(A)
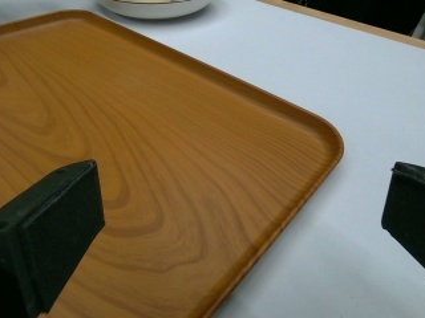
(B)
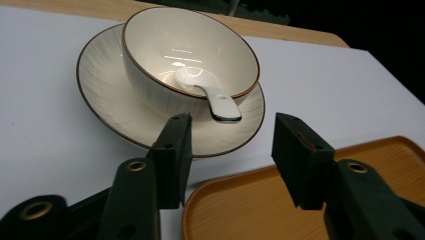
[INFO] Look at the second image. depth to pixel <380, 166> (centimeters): 24.2
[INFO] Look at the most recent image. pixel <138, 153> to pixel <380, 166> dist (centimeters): 26.1
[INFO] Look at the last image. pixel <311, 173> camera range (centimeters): 7.6
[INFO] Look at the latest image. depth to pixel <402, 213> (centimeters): 5.3
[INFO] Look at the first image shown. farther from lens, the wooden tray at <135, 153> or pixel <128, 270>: wooden tray at <135, 153>
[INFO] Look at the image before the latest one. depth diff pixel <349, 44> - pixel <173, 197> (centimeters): 16.0
